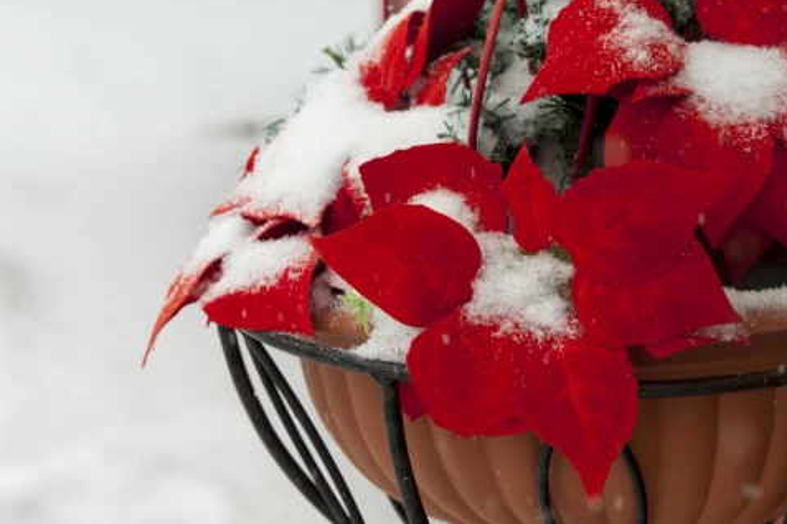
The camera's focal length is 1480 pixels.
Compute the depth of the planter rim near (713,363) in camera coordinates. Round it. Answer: 70 centimetres
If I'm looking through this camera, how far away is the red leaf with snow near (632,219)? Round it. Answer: 66 centimetres
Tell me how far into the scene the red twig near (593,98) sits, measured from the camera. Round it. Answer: 73 centimetres
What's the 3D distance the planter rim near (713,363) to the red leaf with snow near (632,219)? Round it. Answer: 9 centimetres
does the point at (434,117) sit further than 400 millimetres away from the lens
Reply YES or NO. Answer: YES
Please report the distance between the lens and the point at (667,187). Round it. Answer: 66 centimetres
